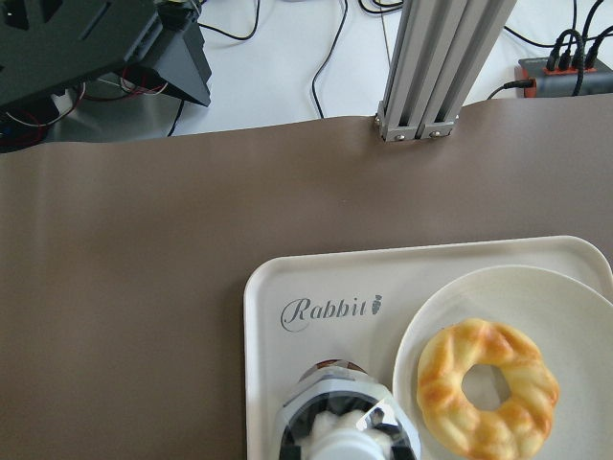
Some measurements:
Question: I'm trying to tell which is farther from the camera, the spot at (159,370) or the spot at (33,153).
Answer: The spot at (33,153), I'd say.

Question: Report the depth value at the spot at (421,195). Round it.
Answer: Around 0.40 m.

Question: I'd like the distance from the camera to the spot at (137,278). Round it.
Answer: The camera is 0.39 m from the spot at (137,278).

